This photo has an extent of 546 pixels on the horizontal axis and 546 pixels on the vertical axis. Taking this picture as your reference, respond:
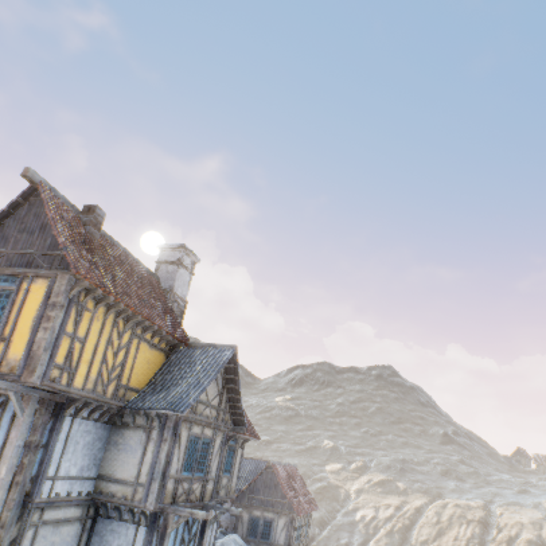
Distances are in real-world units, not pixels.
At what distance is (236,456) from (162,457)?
7782 millimetres

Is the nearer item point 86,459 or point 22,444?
point 22,444

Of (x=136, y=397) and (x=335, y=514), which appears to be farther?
(x=335, y=514)

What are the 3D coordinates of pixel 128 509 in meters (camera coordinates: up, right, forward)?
(-7.62, -4.59, 13.36)

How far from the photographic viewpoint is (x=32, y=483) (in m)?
12.0

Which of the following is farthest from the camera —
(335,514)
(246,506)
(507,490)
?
(507,490)

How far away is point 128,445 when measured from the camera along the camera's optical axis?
14261 mm

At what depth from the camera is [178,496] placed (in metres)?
14.2

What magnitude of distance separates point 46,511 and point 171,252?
1162 cm

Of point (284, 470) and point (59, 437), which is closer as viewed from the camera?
point (59, 437)

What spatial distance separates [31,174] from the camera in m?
13.9

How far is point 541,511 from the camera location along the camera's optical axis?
56793 millimetres

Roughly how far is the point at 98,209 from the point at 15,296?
4.32 m

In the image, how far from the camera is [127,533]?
531 inches

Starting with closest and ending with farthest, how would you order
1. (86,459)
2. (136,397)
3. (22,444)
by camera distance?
(22,444) < (86,459) < (136,397)

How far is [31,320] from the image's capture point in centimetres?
1212

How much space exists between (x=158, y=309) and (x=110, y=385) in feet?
12.4

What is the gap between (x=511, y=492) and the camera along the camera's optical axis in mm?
68708

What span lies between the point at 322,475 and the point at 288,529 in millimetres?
48206

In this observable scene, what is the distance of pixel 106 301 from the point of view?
44.0 ft

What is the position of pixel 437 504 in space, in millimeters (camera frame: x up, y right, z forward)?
(-34714, 24508, 57651)

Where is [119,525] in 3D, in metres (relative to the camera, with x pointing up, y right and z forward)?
(-8.35, -5.03, 13.69)

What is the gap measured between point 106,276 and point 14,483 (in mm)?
6312
